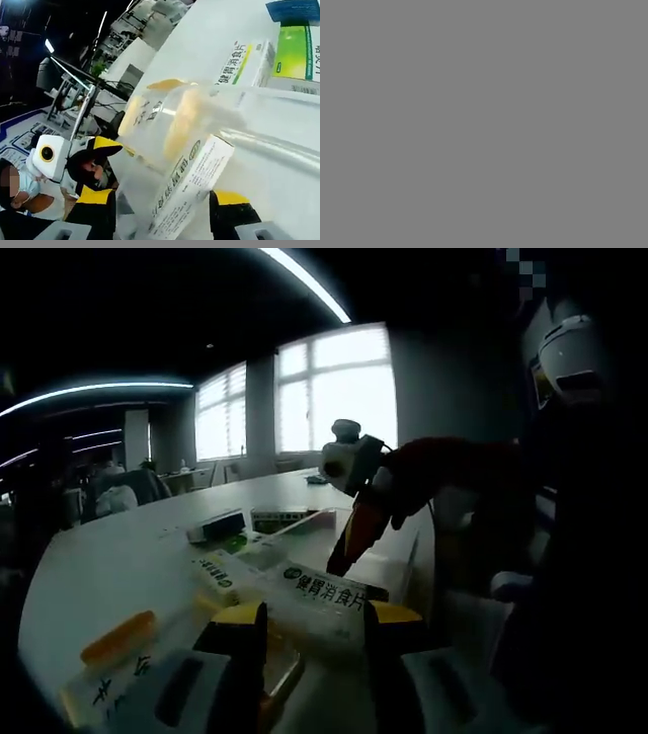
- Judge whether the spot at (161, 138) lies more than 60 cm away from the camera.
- no
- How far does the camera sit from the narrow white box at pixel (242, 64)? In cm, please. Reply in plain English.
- 15.7 cm or so.
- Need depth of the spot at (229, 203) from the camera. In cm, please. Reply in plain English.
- Looks like 7.9 cm.
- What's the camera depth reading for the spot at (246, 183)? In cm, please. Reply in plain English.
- The camera is 12.1 cm from the spot at (246, 183).
